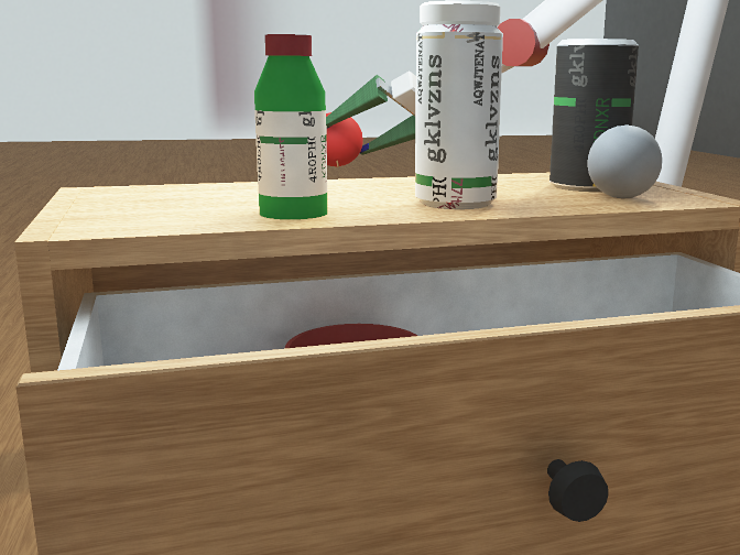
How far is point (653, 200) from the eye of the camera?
1.936ft

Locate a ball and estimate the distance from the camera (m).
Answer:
(624, 162), 0.568 m

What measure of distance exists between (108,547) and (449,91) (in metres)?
0.352

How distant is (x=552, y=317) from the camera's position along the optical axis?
0.600m

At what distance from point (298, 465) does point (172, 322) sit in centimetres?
22.2

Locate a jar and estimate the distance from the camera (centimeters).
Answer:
(458, 104), 52.8 centimeters

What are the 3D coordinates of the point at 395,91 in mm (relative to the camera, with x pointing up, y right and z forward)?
(247, 35, 1029)

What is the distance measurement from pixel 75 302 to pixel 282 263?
0.665 feet

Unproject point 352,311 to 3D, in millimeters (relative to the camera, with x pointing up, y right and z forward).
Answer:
(-24, -12, 557)

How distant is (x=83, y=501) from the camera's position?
0.316 m

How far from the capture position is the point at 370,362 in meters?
0.332

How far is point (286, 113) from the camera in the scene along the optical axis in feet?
1.633

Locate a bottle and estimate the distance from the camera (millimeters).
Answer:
(291, 131), 501 millimeters

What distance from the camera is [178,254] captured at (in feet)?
1.550

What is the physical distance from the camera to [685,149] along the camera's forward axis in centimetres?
89.4

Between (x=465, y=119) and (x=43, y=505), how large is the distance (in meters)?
0.353

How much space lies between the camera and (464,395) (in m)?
0.348

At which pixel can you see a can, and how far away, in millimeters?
(588, 102), 613 millimeters
